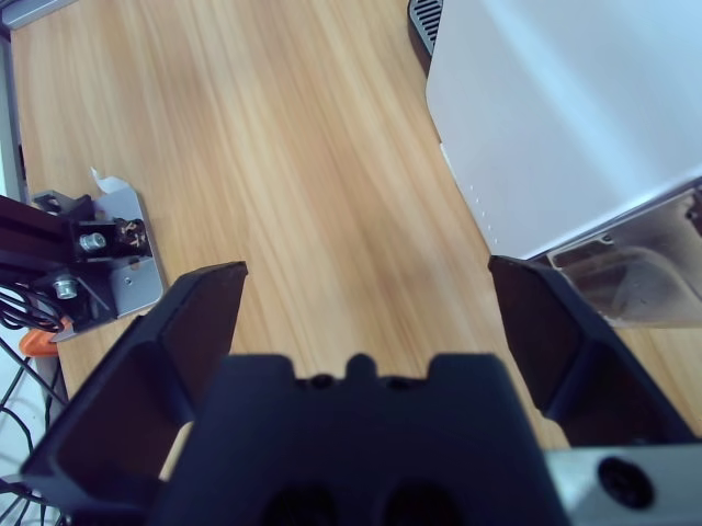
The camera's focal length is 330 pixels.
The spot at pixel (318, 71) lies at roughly 0.310 m from the camera.
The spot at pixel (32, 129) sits 0.314 m from the camera.
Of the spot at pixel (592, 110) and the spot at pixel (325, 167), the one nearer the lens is the spot at pixel (592, 110).
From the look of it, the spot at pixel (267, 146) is 0.300 m from the camera.
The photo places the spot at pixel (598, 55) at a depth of 0.124 m.
